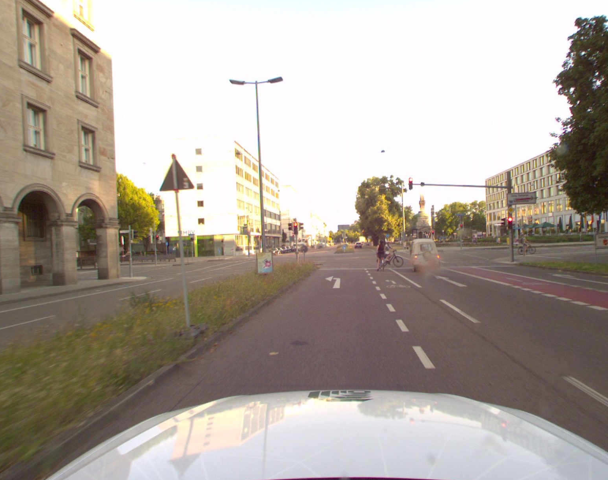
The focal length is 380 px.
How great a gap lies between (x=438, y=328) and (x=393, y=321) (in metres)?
0.98

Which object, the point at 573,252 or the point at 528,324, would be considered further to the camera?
the point at 573,252

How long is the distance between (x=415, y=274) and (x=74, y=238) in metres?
18.2

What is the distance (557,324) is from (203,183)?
73367 mm

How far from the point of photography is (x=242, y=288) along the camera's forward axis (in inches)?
435

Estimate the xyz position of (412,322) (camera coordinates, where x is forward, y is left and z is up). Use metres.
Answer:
(7.09, -2.10, -1.56)

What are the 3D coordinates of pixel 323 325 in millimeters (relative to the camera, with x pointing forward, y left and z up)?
(7171, -419, -1588)

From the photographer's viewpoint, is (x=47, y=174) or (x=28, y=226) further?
(x=28, y=226)

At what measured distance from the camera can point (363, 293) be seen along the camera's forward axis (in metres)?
11.4

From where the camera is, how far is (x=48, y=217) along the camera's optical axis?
2108 cm

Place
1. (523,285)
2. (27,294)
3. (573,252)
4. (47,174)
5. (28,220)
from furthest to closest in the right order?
(573,252), (28,220), (47,174), (27,294), (523,285)

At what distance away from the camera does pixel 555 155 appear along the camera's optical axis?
77.8 feet

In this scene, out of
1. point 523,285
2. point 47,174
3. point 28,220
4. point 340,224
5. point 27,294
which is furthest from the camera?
point 340,224

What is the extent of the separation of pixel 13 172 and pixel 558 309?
21633mm

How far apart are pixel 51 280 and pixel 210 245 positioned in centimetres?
4588

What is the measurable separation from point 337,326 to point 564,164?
2199 centimetres

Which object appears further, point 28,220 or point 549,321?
point 28,220

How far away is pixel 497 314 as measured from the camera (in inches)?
301

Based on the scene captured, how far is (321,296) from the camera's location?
11.1 metres

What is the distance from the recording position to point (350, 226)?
2557 inches

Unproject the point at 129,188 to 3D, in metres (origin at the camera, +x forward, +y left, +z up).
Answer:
(71.19, 30.66, 8.92)

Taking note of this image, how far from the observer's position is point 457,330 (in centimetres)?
645

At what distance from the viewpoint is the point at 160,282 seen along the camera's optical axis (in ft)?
71.2
